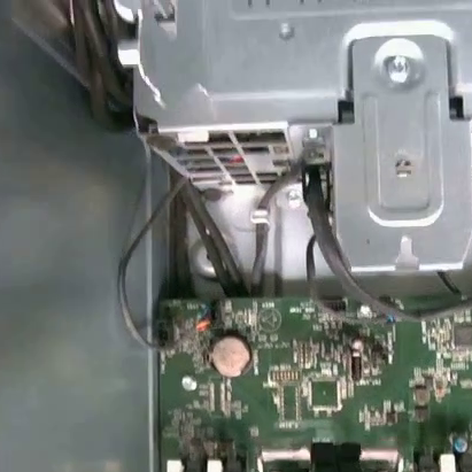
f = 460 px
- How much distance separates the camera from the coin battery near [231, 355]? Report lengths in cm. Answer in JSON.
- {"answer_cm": 23.7}
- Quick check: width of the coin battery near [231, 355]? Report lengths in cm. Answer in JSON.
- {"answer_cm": 2.2}
